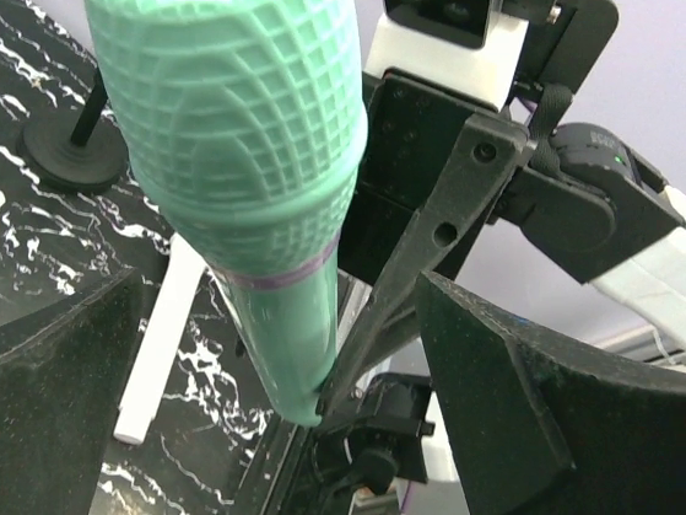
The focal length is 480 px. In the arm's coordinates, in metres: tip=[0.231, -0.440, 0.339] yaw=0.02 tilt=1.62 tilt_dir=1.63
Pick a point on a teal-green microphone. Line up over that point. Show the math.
Teal-green microphone: pixel (223, 26)
Spot straight below the gripper: (21, 501)
Error right in the picture: about -0.060 m (measured in the arm's xy plane; from this camera angle, the point appears right of the landing spot)
Error up in the picture: about -0.032 m (measured in the arm's xy plane; from this camera angle, the point appears above the landing spot)
Picture right, in the arm's axes = (cos(yaw), sin(yaw)) = (cos(0.02), sin(0.02)) = (1.000, 0.020)
Picture up, in the arm's axes = (-sin(yaw), cos(yaw)) = (-0.020, 1.000)
Move = error right * picture right + error up * picture up = -0.060 * (1.000, 0.020) + (-0.032) * (-0.020, 1.000) = (-0.059, -0.033) m
New position = tip + move = (0.231, -0.440) + (-0.059, -0.033) = (0.172, -0.473) m
Length of the move = sqrt((-0.059)^2 + (-0.033)^2) = 0.068 m
Lined up to begin with (within 0.02 m)? 0.068 >= 0.02, so no
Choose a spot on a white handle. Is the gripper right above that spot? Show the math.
White handle: pixel (144, 391)
Spot straight below the gripper: (21, 501)
Error right in the picture: about 0.062 m
Error up in the picture: about 0.087 m
Picture right, in the arm's axes = (cos(yaw), sin(yaw)) = (cos(0.02), sin(0.02)) = (1.000, 0.020)
Picture up, in the arm's axes = (-sin(yaw), cos(yaw)) = (-0.020, 1.000)
Move = error right * picture right + error up * picture up = 0.062 * (1.000, 0.020) + 0.087 * (-0.020, 1.000) = (0.060, 0.088) m
New position = tip + move = (0.231, -0.440) + (0.060, 0.088) = (0.291, -0.352) m
Length of the move = sqrt(0.060^2 + 0.088^2) = 0.107 m
Lined up (within 0.02 m)? 0.107 >= 0.02, so no
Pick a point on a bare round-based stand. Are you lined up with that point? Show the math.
Bare round-based stand: pixel (81, 159)
Spot straight below the gripper: (21, 501)
Error right in the picture: about -0.058 m (measured in the arm's xy plane; from this camera angle, the point appears right of the landing spot)
Error up in the picture: about 0.309 m
Picture right, in the arm's axes = (cos(yaw), sin(yaw)) = (cos(0.02), sin(0.02)) = (1.000, 0.020)
Picture up, in the arm's axes = (-sin(yaw), cos(yaw)) = (-0.020, 1.000)
Move = error right * picture right + error up * picture up = -0.058 * (1.000, 0.020) + 0.309 * (-0.020, 1.000) = (-0.064, 0.308) m
New position = tip + move = (0.231, -0.440) + (-0.064, 0.308) = (0.167, -0.132) m
Length of the move = sqrt((-0.064)^2 + 0.308^2) = 0.315 m
Lined up (within 0.02 m)? 0.315 >= 0.02, so no
